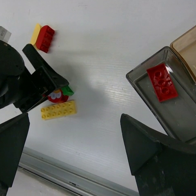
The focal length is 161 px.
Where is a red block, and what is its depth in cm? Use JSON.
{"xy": [45, 38], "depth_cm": 40.3}
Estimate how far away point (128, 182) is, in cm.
32.0
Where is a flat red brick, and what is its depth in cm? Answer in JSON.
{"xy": [162, 81], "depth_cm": 28.6}
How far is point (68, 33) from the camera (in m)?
0.402
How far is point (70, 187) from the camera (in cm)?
38.0
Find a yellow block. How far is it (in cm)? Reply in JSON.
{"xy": [36, 33], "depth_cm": 40.7}
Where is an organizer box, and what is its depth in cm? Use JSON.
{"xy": [178, 116], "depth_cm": 29.0}
